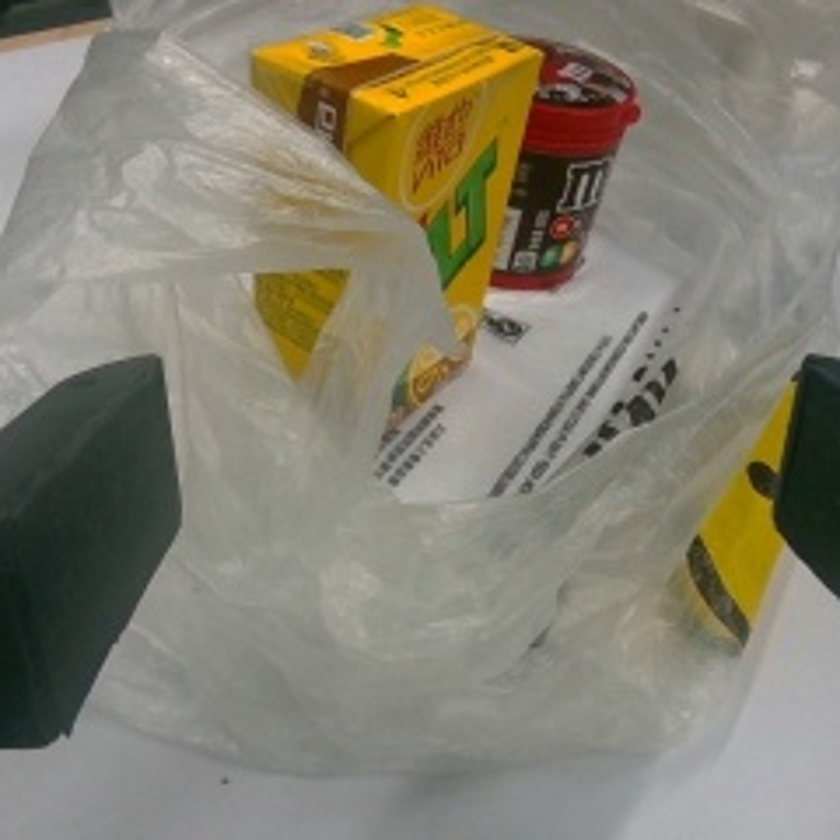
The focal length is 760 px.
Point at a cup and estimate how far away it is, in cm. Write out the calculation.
Location: (572, 166)
Edges: (550, 289), (588, 54)
Size in the image = √((588 − 550)² + (289 − 54)²) = 238 px
Real size ≈ 8.5 cm
Depth = focal length × real size ÷ size in the image = 760 × 8.5 ÷ 238 = 27.1 cm
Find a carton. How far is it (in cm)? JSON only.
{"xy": [393, 173], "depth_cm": 16.5}
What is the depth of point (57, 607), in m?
0.067
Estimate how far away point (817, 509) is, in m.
0.086
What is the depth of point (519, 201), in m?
0.270
